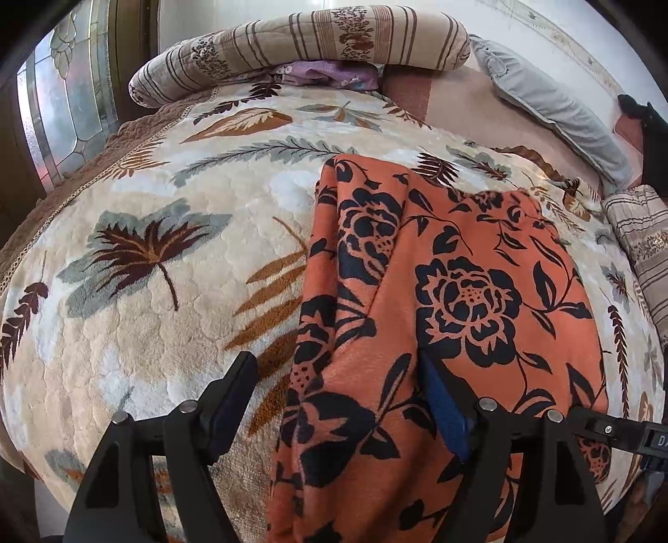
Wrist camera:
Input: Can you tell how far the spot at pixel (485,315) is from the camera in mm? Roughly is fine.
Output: 118 mm.
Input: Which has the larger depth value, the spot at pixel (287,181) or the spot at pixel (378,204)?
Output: The spot at pixel (287,181).
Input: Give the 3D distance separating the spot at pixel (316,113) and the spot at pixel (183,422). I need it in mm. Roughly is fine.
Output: 457 mm.
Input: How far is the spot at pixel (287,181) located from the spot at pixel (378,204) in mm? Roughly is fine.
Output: 128 mm.
